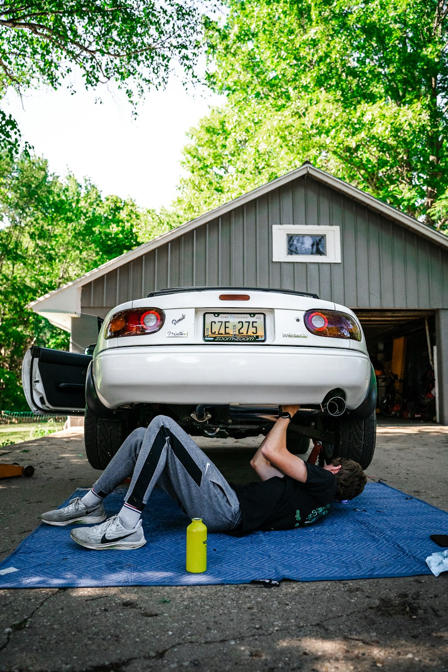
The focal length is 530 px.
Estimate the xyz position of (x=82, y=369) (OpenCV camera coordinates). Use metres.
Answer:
(-1.30, 0.31, 4.85)

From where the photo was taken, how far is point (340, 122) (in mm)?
20578

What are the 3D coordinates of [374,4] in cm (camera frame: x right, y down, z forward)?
(610, -1345, 2133)

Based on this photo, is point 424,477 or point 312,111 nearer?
point 424,477

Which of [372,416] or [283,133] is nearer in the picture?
[372,416]

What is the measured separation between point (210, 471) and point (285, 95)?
956 inches

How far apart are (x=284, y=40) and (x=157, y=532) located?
24869mm

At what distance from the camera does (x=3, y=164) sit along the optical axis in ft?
104

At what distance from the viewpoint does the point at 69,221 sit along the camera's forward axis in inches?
1419

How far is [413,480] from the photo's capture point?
512cm

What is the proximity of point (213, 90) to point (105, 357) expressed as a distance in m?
26.1

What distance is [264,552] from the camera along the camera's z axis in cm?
282

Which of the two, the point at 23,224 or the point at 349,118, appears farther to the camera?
the point at 23,224

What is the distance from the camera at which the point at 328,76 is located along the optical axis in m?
22.3

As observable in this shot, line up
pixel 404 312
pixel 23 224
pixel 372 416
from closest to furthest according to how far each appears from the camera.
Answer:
pixel 372 416
pixel 404 312
pixel 23 224

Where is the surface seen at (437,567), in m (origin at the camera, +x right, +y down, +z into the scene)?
(1.03, 1.12, 2.53)

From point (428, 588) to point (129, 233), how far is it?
3448 cm

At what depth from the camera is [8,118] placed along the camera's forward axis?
393 inches

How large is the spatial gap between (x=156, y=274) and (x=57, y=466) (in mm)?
5713

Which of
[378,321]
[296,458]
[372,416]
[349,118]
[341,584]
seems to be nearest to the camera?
[341,584]

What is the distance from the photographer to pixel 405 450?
754 centimetres

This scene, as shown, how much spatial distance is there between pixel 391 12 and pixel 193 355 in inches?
926

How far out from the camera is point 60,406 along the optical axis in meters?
4.54
